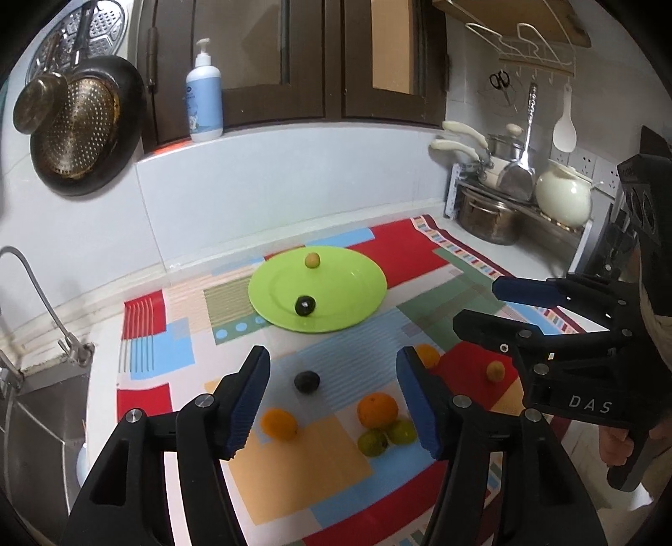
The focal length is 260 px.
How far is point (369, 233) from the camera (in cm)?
55.6
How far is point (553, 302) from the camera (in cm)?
12.8
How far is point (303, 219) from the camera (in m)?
0.500
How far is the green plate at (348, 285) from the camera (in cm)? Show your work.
Physical size ~ 21.6 cm
Opposite edges: (248, 292), (386, 287)
Size in pixels = sqrt((386 - 248)**2 + (292 - 287)**2) = 138 px
Depth = focal length * physical size / size in pixels = 260 * 21.6 / 138 = 40.7 cm
